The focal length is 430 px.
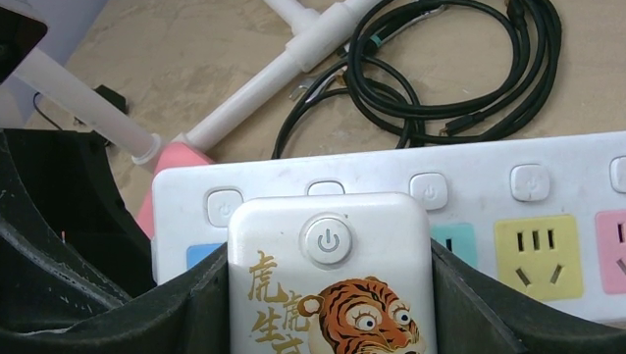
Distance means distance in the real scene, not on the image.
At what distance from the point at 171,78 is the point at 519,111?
0.408 metres

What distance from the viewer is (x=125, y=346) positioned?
6.8cm

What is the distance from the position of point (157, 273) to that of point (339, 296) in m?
0.096

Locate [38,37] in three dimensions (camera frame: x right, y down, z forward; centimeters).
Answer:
(-12.0, -6.1, 19.3)

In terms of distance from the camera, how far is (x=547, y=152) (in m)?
0.173

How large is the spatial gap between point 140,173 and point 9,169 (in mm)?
306

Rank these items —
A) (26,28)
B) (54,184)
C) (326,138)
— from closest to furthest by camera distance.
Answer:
(26,28) → (54,184) → (326,138)

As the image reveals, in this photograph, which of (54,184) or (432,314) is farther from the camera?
(54,184)

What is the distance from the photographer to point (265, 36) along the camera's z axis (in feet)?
1.589

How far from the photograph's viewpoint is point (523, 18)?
32.1cm

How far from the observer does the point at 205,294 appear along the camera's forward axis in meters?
0.105

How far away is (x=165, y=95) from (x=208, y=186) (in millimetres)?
376

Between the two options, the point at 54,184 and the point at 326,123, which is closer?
the point at 54,184

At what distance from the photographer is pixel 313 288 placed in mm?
112

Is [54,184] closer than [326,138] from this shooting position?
Yes

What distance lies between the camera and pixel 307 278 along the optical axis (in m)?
0.113

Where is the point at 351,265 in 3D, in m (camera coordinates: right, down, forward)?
(0.010, 0.023, 0.112)

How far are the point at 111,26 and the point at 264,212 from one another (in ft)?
2.305

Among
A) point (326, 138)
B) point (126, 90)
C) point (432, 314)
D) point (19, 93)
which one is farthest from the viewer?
point (19, 93)

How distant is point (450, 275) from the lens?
4.32 inches

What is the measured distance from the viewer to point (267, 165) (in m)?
0.183

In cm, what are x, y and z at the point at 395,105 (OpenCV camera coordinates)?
(6.2, -5.3, 31.4)

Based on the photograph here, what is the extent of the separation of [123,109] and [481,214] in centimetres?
47.9
